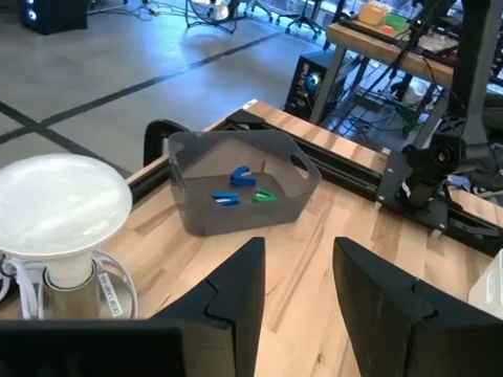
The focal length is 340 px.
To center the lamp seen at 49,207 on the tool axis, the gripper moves 15 centimeters to the left and 3 centimeters down.
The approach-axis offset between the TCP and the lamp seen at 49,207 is 11 centimeters.
